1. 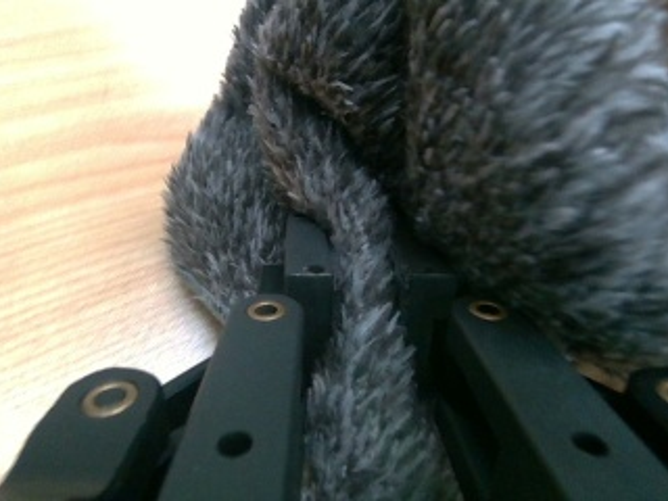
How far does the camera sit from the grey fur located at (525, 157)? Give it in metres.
0.063 meters.
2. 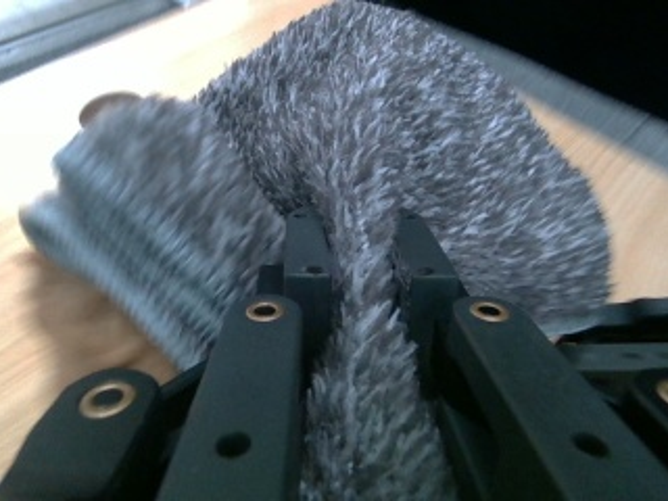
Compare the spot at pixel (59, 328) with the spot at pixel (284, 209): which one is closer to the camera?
The spot at pixel (284, 209).
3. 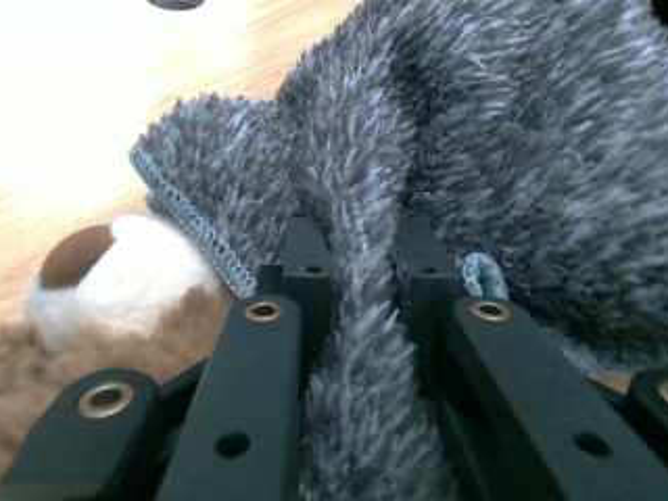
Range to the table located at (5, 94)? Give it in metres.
0.279 meters.
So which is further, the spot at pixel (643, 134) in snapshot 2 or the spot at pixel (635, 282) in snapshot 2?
The spot at pixel (643, 134) in snapshot 2.
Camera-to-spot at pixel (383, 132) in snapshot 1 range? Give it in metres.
0.088 meters.
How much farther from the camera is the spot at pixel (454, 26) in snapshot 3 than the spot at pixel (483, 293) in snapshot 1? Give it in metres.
0.035 meters.
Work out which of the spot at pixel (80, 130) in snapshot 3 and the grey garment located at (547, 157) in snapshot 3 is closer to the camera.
The grey garment located at (547, 157) in snapshot 3.
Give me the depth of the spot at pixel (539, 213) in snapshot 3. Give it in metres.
0.111 meters.
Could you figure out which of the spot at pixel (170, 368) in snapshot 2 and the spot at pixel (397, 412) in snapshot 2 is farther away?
The spot at pixel (170, 368) in snapshot 2.
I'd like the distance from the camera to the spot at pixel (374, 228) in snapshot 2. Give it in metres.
0.097 meters.
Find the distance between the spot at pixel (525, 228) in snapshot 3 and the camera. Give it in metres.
0.114 meters.
